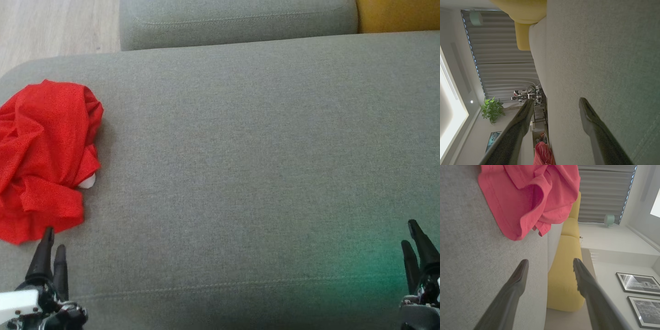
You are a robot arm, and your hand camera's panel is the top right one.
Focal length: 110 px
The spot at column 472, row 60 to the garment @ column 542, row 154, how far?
3.96 m
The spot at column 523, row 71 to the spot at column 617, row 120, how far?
3.98 m
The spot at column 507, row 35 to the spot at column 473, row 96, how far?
2.35 m
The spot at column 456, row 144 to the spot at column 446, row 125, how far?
0.50 m
